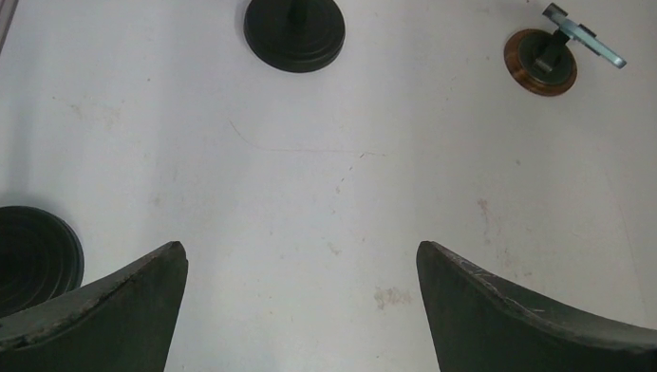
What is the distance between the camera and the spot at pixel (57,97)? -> 382 millimeters
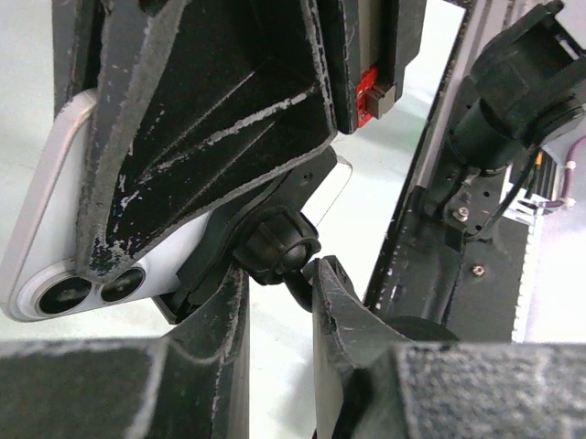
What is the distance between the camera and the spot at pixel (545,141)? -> 311 millimeters
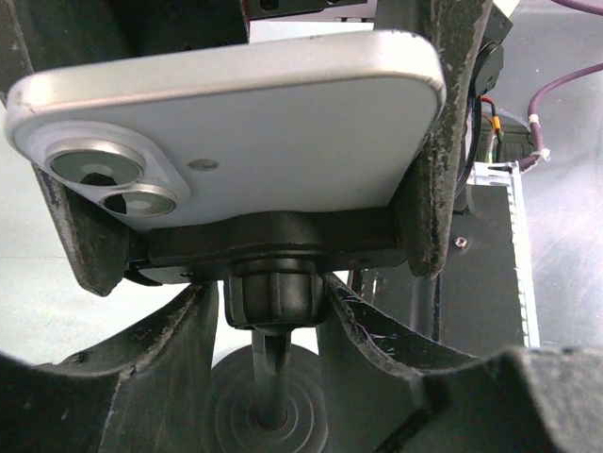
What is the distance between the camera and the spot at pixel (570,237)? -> 354 millimeters
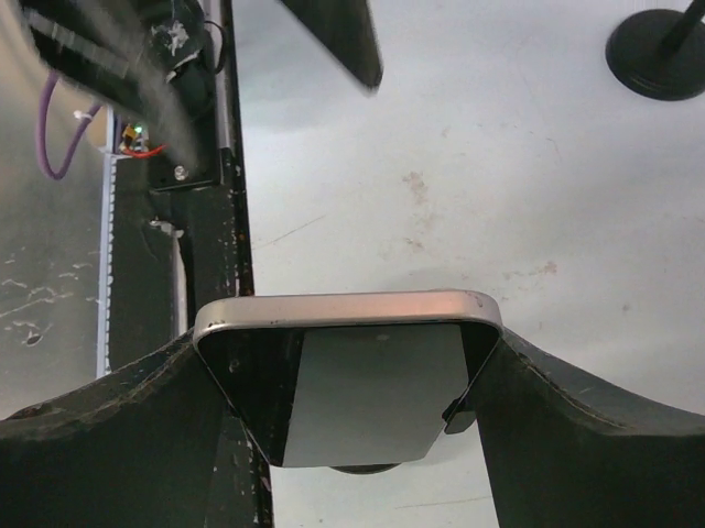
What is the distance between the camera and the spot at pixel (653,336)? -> 402 millimeters
